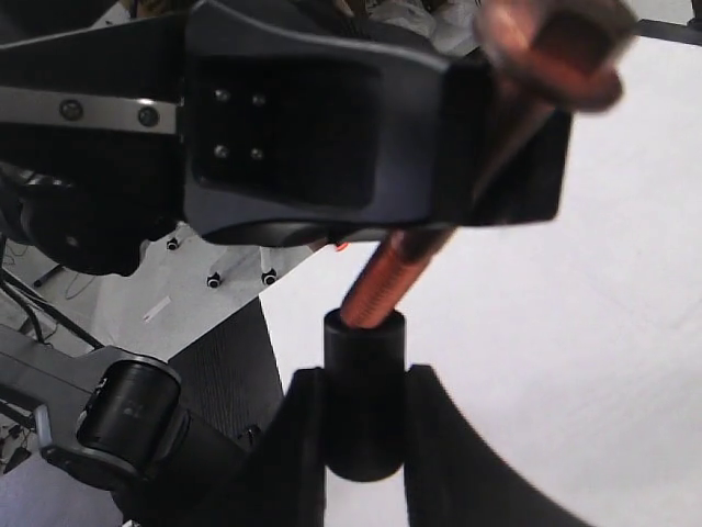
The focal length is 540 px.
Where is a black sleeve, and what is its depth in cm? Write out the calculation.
Position in the image: (364, 351)
Edge pixels: (363, 481), (364, 328)
Size in pixels = √((364 − 363)² + (481 − 328)²) = 153 px
True size ≈ 3.1 cm
Depth = focal length × true size ÷ size in pixels = 540 × 3.1 ÷ 153 = 10.9 cm
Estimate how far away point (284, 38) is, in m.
0.089
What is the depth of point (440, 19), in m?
2.564
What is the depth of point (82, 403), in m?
0.420
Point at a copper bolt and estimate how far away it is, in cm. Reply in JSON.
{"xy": [398, 275], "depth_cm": 9.7}
